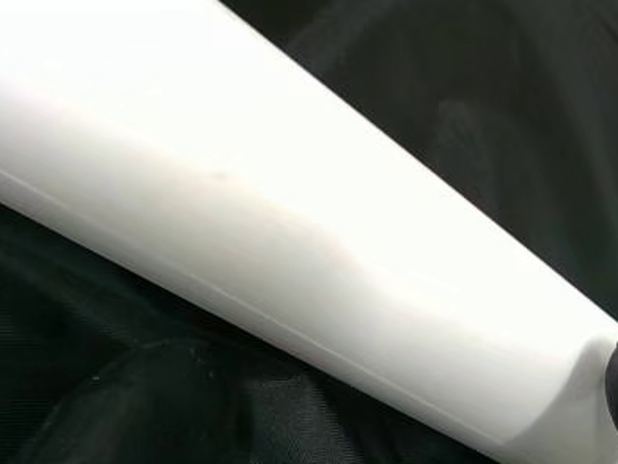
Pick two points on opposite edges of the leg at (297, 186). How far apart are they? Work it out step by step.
Physical span ≈ 3.6 cm
Opposite edges: (229, 320), (341, 100)
Apparent span = √((341 - 229)² + (320 - 100)²) = 247 px
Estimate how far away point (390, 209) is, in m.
0.091
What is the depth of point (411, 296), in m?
0.094
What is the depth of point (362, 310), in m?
0.093
